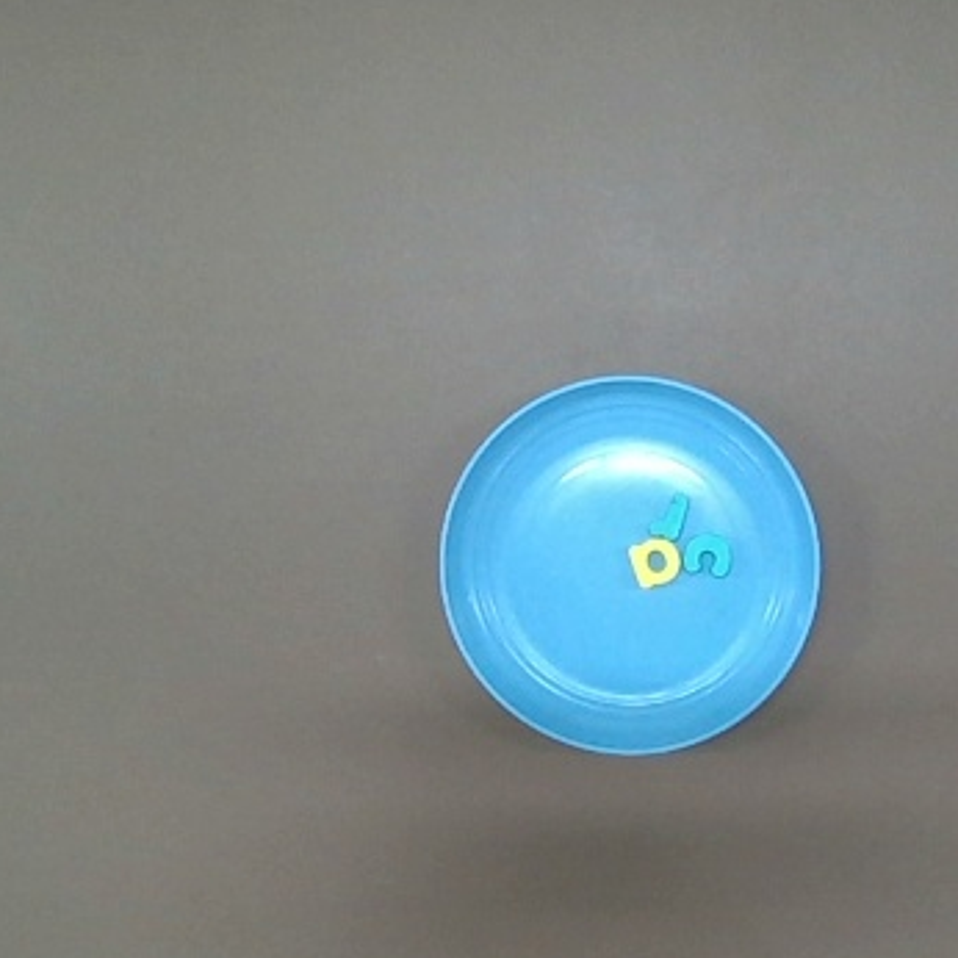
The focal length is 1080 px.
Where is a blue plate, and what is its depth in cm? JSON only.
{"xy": [627, 544], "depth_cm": 57.1}
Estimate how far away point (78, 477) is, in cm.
58.6
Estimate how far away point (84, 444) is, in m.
0.584
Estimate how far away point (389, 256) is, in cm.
56.1
